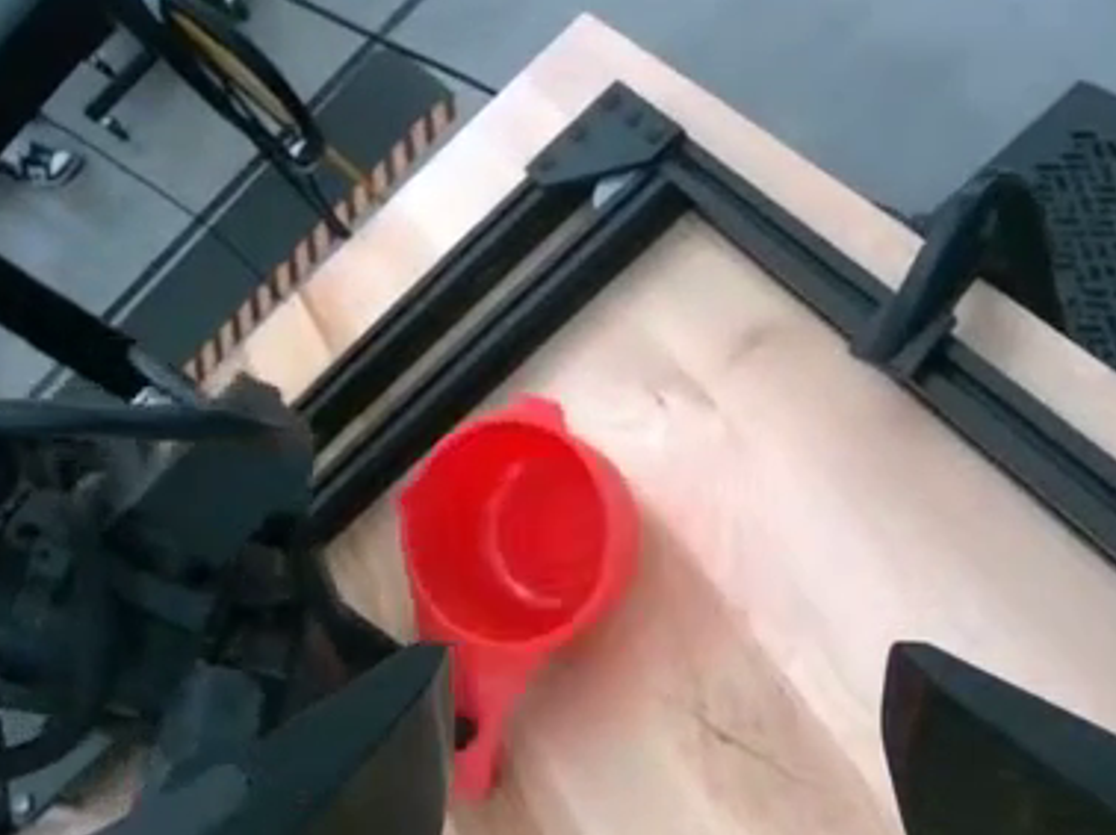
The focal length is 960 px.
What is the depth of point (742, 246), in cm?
38.2
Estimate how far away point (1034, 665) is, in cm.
27.2
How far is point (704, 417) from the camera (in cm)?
37.0
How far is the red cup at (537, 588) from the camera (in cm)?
33.8
